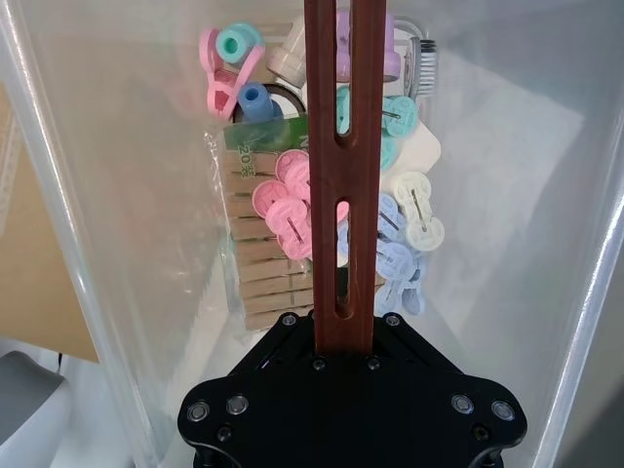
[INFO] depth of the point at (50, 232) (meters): 0.42
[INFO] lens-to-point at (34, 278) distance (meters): 0.44
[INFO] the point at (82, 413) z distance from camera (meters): 0.63
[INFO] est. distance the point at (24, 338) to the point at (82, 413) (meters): 0.24
